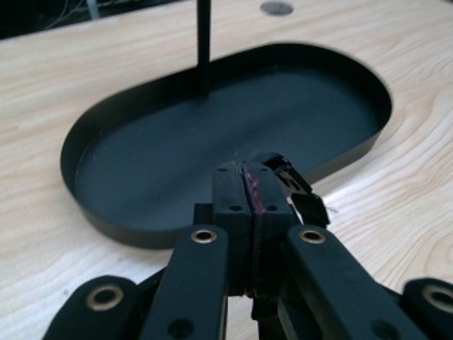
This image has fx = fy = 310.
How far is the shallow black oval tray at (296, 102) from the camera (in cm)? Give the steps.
Actual span ≈ 29.7 cm
Edge pixels: (76, 200), (365, 69)
Apparent span = sqrt((365 - 76)^2 + (200 - 69)^2) = 317 px
Distance from the camera = focal length * actual span / apparent span = 310 * 29.7 / 317 = 29.0 cm
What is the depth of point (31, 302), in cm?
19.2
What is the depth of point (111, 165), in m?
0.259
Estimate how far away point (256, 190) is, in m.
0.091
